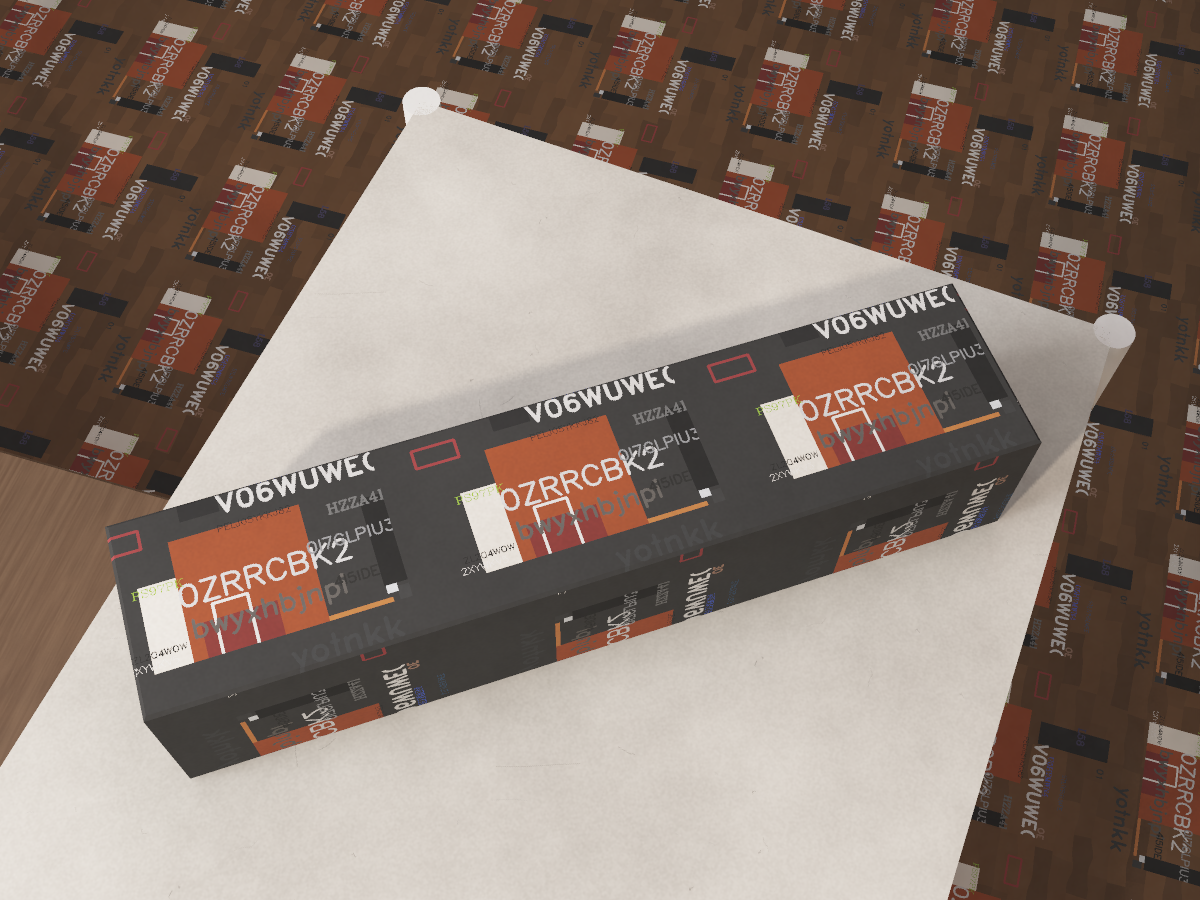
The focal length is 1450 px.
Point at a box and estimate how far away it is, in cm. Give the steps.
Pixel: (561, 527)
Opposite edges: (131, 657), (1017, 400)
Span in pixels = √((1017 - 131)² + (657 - 400)²) = 923 px
Physical span ≈ 19.5 cm
Depth = focal length · physical span / span in pixels = 1450 · 19.5 / 923 = 30.6 cm
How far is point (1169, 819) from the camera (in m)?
1.387
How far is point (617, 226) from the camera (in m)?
0.391
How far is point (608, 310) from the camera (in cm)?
37.8
